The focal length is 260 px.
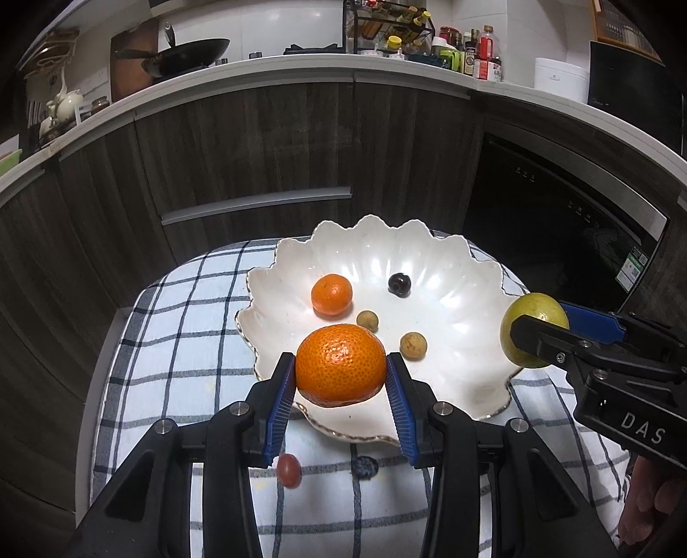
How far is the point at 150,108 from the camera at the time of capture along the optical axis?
1.343ft

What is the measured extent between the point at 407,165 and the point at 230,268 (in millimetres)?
592

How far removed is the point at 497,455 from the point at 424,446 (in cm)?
2.5

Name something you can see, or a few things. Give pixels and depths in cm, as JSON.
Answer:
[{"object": "large orange", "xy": [341, 371], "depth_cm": 10.4}, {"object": "scalloped dish", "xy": [430, 258], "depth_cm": 32.5}]

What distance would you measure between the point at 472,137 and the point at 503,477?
34.40 inches

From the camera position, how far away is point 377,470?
0.174m

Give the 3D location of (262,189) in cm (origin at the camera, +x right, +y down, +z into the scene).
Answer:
(-21.3, -28.3, 66.3)

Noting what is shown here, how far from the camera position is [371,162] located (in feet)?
2.200

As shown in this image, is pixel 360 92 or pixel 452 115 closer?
pixel 360 92

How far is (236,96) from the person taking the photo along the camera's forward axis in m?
0.469

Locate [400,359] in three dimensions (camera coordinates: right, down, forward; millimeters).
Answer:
(27, 29, 111)

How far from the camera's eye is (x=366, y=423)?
196 mm

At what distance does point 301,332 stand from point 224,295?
125 millimetres

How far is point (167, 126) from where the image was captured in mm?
463

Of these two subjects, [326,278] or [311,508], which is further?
[326,278]

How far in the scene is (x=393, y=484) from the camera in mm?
170

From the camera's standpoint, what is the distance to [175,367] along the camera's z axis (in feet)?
0.788

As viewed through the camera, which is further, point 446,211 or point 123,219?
point 446,211
